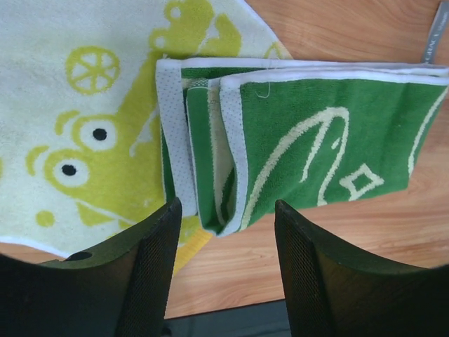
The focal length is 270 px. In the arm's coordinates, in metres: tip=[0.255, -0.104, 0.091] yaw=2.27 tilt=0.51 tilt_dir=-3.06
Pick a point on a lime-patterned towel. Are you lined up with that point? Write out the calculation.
Lime-patterned towel: pixel (309, 133)
Where the gripper would land: (204, 167)
Gap right in the picture ≈ 0.082 m
Gap up in the picture ≈ 0.017 m
Picture right, in the arm's axes = (cos(yaw), sin(yaw)) = (cos(2.27), sin(2.27)) = (-0.644, 0.765)
Picture up, in the arm's axes = (-sin(yaw), cos(yaw)) = (-0.765, -0.644)
Move = gap right * picture right + gap up * picture up = 0.082 * (-0.644, 0.765) + 0.017 * (-0.765, -0.644) = (-0.066, 0.052) m
New position = tip + move = (0.255, -0.104) + (-0.066, 0.052) = (0.189, -0.052) m
Distance to move = sqrt((-0.066)^2 + 0.052^2) = 0.084 m
Lined up (within 0.02 m)? 0.084 >= 0.02, so no
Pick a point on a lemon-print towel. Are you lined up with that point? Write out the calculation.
Lemon-print towel: pixel (81, 164)
Where the gripper would land: (204, 167)
Gap right in the picture ≈ -0.085 m
Gap up in the picture ≈ 0.002 m
Picture right, in the arm's axes = (cos(yaw), sin(yaw)) = (cos(2.27), sin(2.27)) = (-0.644, 0.765)
Picture up, in the arm's axes = (-sin(yaw), cos(yaw)) = (-0.765, -0.644)
Move = gap right * picture right + gap up * picture up = -0.085 * (-0.644, 0.765) + 0.002 * (-0.765, -0.644) = (0.053, -0.066) m
New position = tip + move = (0.255, -0.104) + (0.053, -0.066) = (0.308, -0.170) m
Distance to move = sqrt(0.053^2 + (-0.066)^2) = 0.085 m
Lined up (within 0.02 m)? 0.085 >= 0.02, so no
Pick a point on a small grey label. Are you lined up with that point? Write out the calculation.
Small grey label: pixel (436, 31)
Where the gripper would land: (204, 167)
Gap right in the picture ≈ 0.214 m
Gap up in the picture ≈ 0.089 m
Picture right, in the arm's axes = (cos(yaw), sin(yaw)) = (cos(2.27), sin(2.27)) = (-0.644, 0.765)
Picture up, in the arm's axes = (-sin(yaw), cos(yaw)) = (-0.765, -0.644)
Move = gap right * picture right + gap up * picture up = 0.214 * (-0.644, 0.765) + 0.089 * (-0.765, -0.644) = (-0.206, 0.106) m
New position = tip + move = (0.255, -0.104) + (-0.206, 0.106) = (0.049, 0.002) m
Distance to move = sqrt((-0.206)^2 + 0.106^2) = 0.232 m
Lined up (within 0.02 m)? 0.232 >= 0.02, so no
